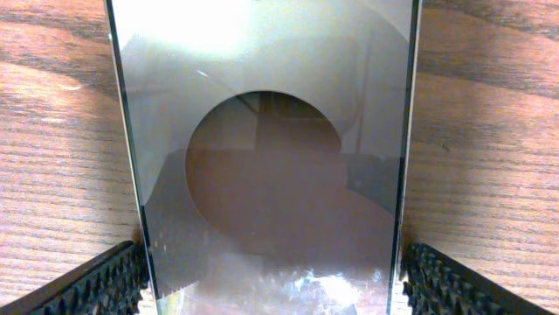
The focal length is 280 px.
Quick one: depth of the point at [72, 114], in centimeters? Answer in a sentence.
The range from the camera to the point at [72, 114] is 8.5 cm.

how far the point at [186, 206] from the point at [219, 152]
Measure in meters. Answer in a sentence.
The Euclidean distance from the point at [186, 206] to the point at [219, 152] measures 0.021 m.

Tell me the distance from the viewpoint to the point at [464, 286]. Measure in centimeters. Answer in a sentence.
The point at [464, 286] sits 7.2 cm from the camera.

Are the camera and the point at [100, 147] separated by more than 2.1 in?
yes

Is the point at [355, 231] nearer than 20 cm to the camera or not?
yes

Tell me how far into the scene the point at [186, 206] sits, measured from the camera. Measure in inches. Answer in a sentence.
From the lens, the point at [186, 206] is about 3.5 in away.

